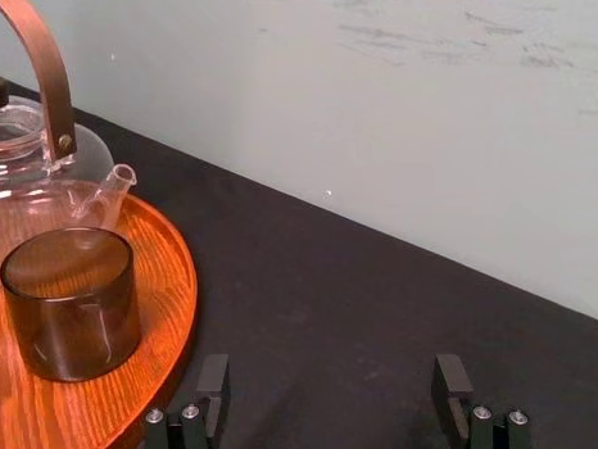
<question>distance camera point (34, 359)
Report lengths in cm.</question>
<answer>Roughly 27.3cm from the viewpoint.</answer>
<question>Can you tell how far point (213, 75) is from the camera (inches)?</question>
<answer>The camera is 19.6in from point (213, 75).</answer>
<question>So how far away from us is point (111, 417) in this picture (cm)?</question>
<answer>That's 26.2cm.</answer>
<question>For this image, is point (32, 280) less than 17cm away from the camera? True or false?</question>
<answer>False</answer>
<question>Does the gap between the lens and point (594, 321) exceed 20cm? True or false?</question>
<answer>True</answer>
